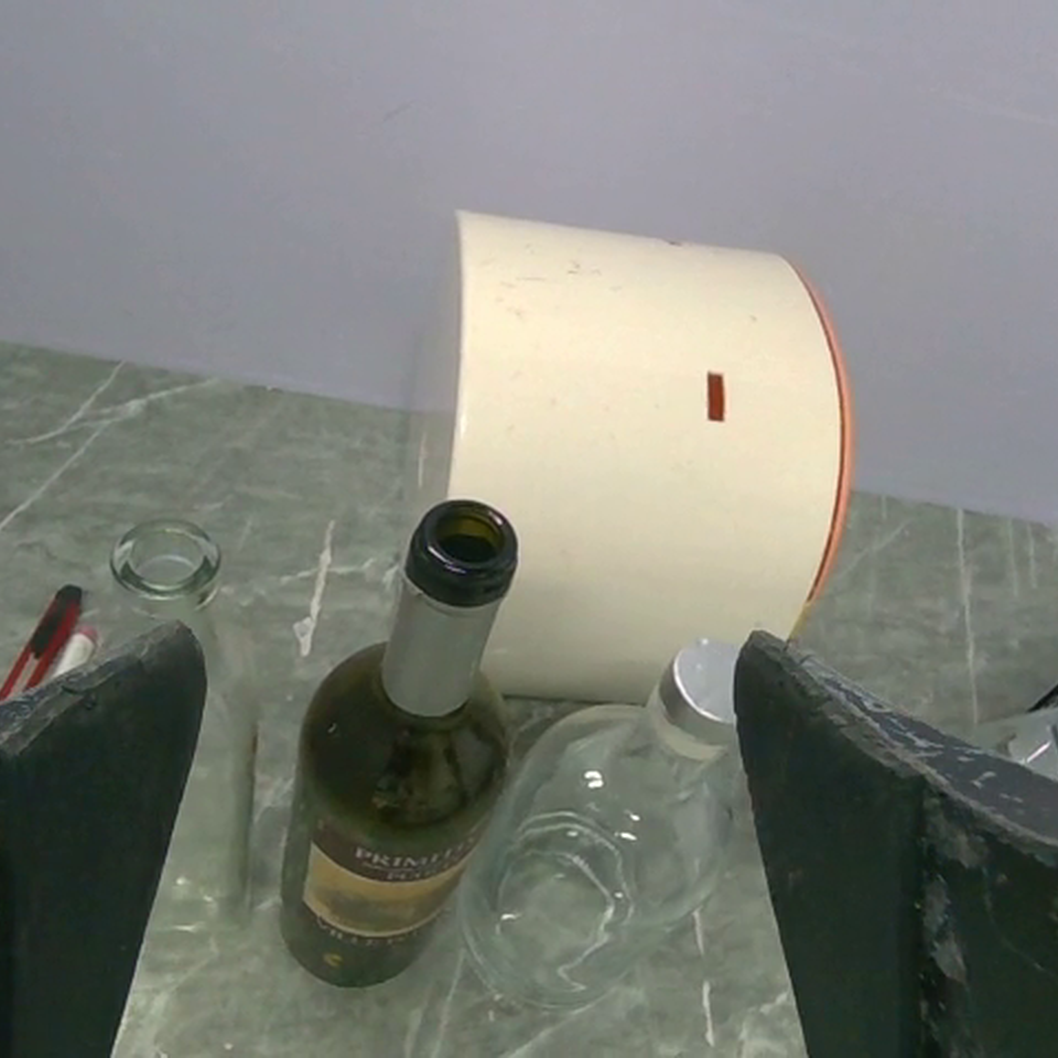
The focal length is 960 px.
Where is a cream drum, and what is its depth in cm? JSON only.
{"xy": [631, 441], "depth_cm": 38.8}
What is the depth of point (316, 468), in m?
0.648
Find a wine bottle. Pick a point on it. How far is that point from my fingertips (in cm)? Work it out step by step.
Where the fingertips would meet: at (465, 647), depth ≈ 14.9 cm
Wine bottle: at (400, 794), depth ≈ 30.5 cm
Ahead = object depth - fingertip depth = 30.5 - 14.9 = 15.6 cm
Right of the fingertips ≈ -2.7 cm
Down from the fingertips ≈ 6.6 cm
Total distance = √(ahead² + right² + down²) = √(15.6² + (-2.7)² + 6.6²) = 17.2 cm
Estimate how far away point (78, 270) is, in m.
0.634
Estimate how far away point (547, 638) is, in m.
0.426
